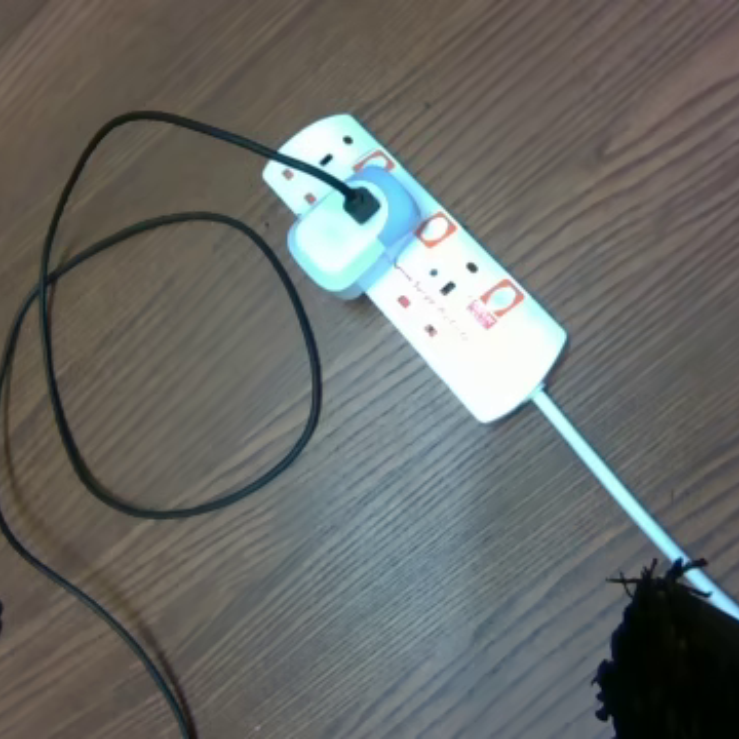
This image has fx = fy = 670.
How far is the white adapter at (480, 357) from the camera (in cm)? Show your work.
Real size ≈ 6.4 cm
Endpoints: (449, 388), (535, 303)
Apparent size = sqrt((535 - 449)^2 + (388 - 303)^2) = 121 px
Distance from the camera = focal length * real size / apparent size = 670 * 6.4 / 121 = 35.4 cm
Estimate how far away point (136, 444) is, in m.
0.439
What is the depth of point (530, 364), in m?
0.344
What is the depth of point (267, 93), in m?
0.443
